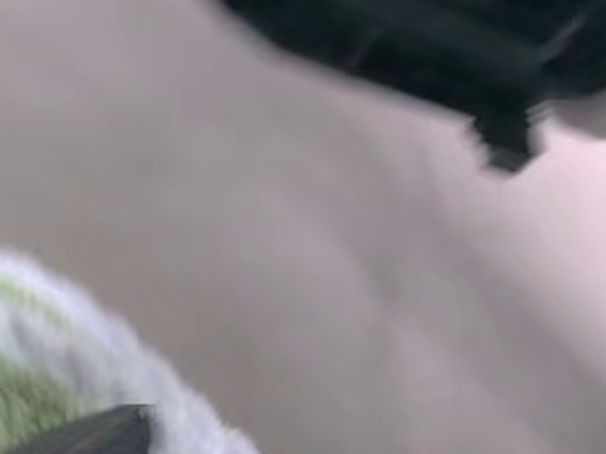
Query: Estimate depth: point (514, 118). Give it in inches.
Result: 7.3 in
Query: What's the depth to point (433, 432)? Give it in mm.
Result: 259 mm
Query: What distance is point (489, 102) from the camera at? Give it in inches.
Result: 7.2 in
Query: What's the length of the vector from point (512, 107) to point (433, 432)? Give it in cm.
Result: 11.4 cm
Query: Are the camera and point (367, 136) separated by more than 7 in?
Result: yep
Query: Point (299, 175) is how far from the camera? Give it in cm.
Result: 29.5 cm
